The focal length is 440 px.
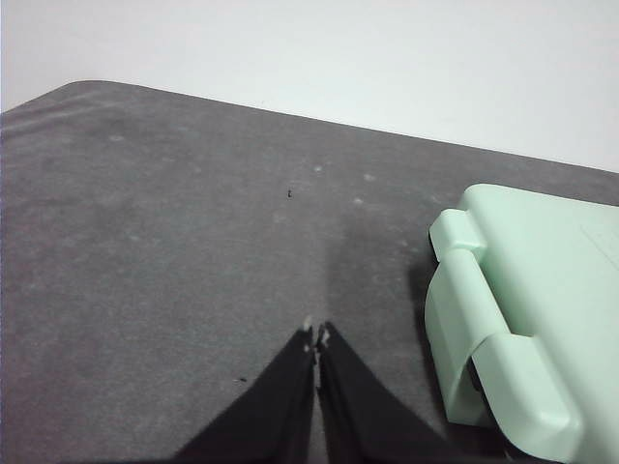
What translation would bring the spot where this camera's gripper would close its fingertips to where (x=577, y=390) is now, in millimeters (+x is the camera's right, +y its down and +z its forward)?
(104, 34, 55)

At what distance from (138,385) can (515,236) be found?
0.240 metres

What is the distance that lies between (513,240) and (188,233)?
9.94 inches

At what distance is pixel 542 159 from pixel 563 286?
0.572 metres

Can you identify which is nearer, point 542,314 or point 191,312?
point 542,314

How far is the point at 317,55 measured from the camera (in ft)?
2.159

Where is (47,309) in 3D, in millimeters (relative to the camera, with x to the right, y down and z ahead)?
(-169, 49, 278)

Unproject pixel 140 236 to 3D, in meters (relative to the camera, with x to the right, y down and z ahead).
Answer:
(-0.143, 0.003, 0.359)

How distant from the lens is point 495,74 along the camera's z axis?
0.665 meters

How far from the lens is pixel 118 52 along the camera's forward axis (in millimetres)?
663

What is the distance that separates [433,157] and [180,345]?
0.491 m

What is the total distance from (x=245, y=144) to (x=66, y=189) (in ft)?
0.743

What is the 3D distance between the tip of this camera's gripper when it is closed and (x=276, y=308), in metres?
0.196

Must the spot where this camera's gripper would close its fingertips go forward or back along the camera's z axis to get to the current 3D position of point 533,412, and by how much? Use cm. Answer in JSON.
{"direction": "forward", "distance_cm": 4.9}

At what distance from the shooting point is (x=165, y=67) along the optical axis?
2.209 ft

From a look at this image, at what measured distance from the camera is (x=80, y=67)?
676 mm

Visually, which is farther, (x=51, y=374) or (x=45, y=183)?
(x=45, y=183)

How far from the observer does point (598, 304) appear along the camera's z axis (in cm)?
22.5

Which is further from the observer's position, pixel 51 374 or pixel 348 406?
pixel 51 374

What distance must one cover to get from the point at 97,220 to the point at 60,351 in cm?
14.2

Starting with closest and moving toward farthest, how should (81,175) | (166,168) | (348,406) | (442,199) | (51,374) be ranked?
(348,406) → (51,374) → (81,175) → (166,168) → (442,199)

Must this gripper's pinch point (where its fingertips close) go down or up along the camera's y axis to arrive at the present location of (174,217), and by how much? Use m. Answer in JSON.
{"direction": "up", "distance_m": 0.044}

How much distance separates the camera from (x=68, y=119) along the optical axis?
53.4cm

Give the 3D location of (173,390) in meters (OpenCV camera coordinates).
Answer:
(-0.080, 0.088, 0.246)

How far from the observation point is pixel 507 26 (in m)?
0.628

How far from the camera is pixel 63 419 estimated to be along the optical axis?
0.220 m

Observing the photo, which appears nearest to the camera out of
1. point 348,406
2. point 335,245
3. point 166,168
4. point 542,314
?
point 348,406
